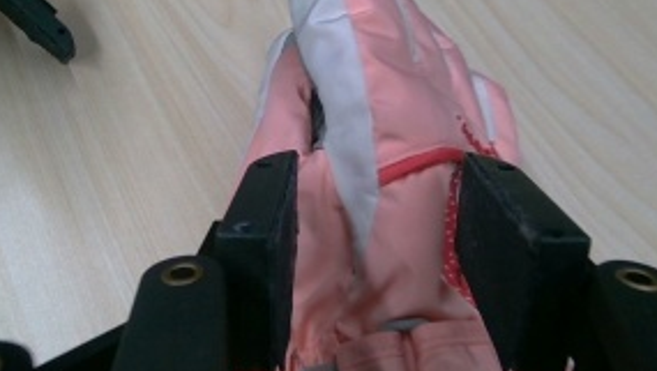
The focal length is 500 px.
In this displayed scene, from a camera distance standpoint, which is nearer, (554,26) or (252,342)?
(252,342)

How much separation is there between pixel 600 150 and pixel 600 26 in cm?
8.1

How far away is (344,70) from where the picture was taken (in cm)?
11.7

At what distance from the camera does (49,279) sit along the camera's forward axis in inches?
7.89

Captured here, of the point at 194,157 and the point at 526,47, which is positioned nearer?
the point at 194,157

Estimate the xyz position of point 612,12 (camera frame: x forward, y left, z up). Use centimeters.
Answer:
(27.8, -16.2, 9.9)

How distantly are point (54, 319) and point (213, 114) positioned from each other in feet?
0.350

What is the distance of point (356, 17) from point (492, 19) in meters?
0.176

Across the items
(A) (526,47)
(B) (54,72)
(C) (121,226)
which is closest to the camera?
(C) (121,226)

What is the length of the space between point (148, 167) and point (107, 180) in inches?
0.72

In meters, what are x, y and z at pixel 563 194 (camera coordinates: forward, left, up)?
(0.231, -0.109, -0.004)

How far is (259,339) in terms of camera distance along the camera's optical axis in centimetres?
7.6

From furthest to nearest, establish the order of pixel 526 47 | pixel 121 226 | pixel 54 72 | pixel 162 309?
pixel 526 47 > pixel 54 72 > pixel 121 226 > pixel 162 309

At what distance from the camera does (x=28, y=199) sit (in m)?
0.213

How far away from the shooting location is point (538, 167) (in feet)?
0.774

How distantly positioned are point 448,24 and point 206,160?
0.484 feet

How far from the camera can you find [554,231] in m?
0.071

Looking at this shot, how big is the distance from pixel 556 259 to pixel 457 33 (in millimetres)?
217

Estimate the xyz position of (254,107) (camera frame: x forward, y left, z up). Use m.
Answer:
(0.237, 0.035, 0.038)

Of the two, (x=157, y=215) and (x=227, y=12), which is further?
(x=227, y=12)

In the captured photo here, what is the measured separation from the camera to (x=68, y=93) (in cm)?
23.4

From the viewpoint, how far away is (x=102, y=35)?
0.813 ft

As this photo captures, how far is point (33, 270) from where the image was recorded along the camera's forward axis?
201 millimetres
